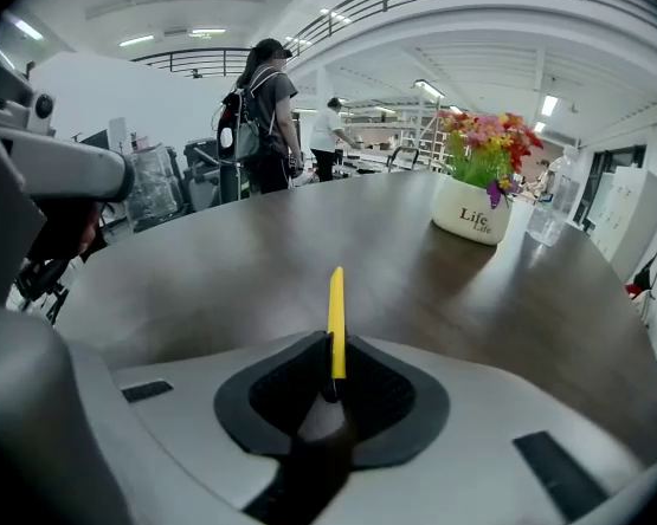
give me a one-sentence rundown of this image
A wide-angle view over a dark brown tabletop with a white pot of colorful flowers and a clear bottle on it, with people standing in a large white workspace behind.
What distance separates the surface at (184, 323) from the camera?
Close to 12.5 cm.
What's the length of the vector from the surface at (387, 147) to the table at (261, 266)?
Approximately 324.2 cm.
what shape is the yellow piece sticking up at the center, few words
long, thin and narrow
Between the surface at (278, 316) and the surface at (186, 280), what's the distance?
They're about 11.4 cm apart.
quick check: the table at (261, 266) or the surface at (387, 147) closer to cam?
The table at (261, 266).
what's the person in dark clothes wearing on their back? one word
Backpack
